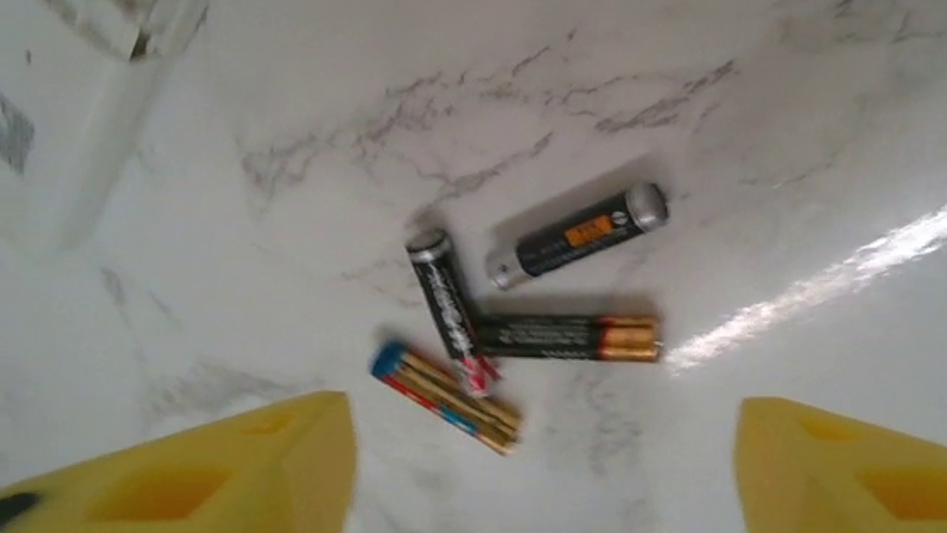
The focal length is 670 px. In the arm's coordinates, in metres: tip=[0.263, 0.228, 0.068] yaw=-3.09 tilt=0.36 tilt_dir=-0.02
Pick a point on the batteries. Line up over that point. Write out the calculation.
Batteries: pixel (569, 339)
Going straight down, the gripper lands at: (644, 240)
Gap right in the image ~ -0.014 m
Gap up in the image ~ -0.024 m
Image right, in the arm's axes = (cos(yaw), sin(yaw)) = (cos(-3.09), sin(-3.09)) = (-0.999, -0.052)
Image up, in the arm's axes = (-sin(yaw), cos(yaw)) = (0.052, -0.999)
Move = gap right * image right + gap up * image up = -0.014 * (-0.999, -0.052) + (-0.024) * (0.052, -0.999) = (0.013, 0.025) m
Target = tip + move = (0.263, 0.228) + (0.013, 0.025) = (0.276, 0.253) m
Distance to move = sqrt(0.013**2 + 0.025**2) = 0.028 m
Lined up before the move (within 0.02 m)? 0.028 >= 0.02, so no
